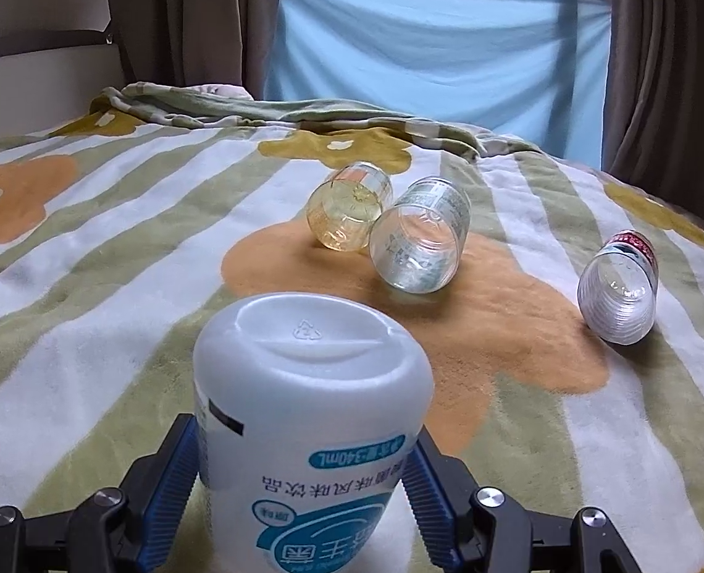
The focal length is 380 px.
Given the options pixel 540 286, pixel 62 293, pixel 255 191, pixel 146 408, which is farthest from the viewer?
pixel 255 191

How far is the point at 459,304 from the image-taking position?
242 mm

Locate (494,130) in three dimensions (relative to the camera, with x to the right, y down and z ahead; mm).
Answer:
(469, -502, 1089)

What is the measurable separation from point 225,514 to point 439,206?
22.3 cm

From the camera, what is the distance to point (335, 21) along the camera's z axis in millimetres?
972

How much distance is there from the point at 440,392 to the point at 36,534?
0.551 ft

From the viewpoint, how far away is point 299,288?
247 mm

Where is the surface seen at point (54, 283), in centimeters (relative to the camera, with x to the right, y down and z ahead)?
(-23.0, -0.9, 22.9)

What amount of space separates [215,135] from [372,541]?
69.1 cm

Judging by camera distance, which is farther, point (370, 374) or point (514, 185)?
point (514, 185)

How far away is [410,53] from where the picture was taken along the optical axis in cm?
99.9

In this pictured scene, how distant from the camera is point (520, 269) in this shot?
0.972 feet

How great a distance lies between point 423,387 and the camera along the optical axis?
8.7 cm

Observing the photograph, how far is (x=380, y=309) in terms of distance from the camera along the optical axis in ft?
0.761

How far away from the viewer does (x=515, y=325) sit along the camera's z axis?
0.225 meters

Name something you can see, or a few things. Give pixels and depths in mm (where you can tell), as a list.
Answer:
- white plastic cup [308,429]: 71 mm
- green label [419,238]: 242 mm
- light blue cloth [431,40]: 972 mm
- red label [639,241]
- striped flower blanket [49,287]: 224 mm
- headboard [18,83]: 594 mm

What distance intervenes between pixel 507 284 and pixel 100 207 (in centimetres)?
43.5

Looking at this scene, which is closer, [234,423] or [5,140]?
[234,423]
